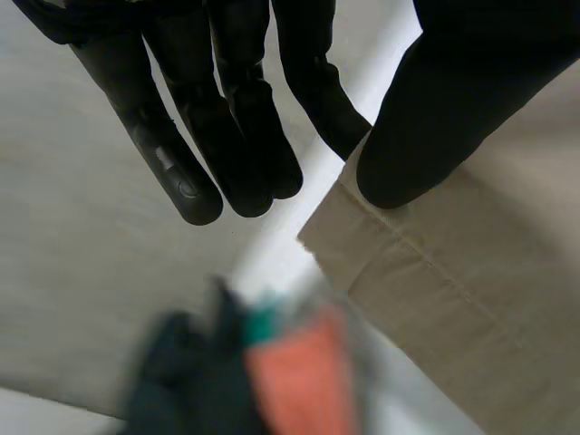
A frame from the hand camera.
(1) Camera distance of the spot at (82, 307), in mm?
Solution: That's 572mm.
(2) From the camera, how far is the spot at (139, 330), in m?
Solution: Around 0.616m.
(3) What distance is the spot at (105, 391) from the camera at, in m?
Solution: The camera is 0.609m from the spot at (105, 391).
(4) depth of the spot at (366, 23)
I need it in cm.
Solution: Around 70.6cm.
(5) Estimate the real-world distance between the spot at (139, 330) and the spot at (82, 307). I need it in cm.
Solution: Somewhere around 9.9cm.
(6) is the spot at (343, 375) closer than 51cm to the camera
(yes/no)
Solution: Yes.
